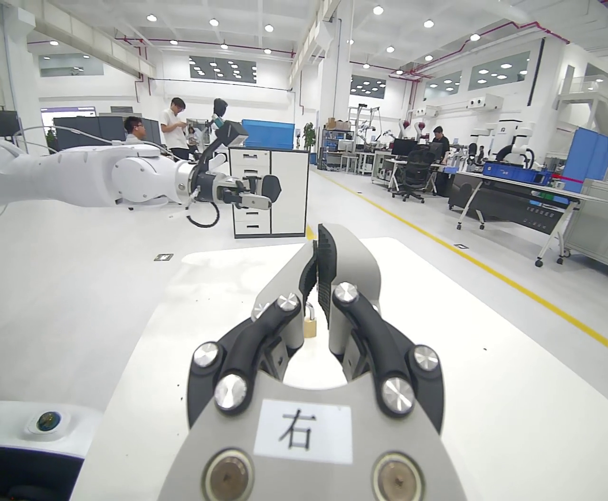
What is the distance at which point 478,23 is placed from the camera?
394.6 centimetres

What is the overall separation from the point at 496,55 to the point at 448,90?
126.1 centimetres

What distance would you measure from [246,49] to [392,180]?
533.3 cm

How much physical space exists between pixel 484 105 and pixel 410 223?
13.272 feet

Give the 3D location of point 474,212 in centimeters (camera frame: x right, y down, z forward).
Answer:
(245.4, -40.3, 339.3)

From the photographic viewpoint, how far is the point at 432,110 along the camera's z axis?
6.06 meters

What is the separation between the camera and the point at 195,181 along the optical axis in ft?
1.31

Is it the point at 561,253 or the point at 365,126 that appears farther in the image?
the point at 365,126

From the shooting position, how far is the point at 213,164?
41.6 cm

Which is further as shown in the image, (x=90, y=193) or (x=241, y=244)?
(x=241, y=244)

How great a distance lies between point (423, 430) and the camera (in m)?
0.05

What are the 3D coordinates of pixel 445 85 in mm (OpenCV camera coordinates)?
(3582, -4107, 5918)

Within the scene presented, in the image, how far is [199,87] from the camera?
5973mm

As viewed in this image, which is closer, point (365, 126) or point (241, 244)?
point (241, 244)

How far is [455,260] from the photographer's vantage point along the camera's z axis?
2.20 m

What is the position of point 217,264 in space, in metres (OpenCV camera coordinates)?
(-0.222, 0.061, 0.543)

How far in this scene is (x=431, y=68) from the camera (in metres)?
5.91

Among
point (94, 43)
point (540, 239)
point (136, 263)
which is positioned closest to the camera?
point (136, 263)

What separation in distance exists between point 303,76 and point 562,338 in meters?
7.11

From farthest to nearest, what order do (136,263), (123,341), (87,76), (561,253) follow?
(87,76) > (561,253) > (136,263) > (123,341)

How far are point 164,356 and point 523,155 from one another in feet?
13.98

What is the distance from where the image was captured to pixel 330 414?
54 mm

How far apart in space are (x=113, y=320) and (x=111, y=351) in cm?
27.3
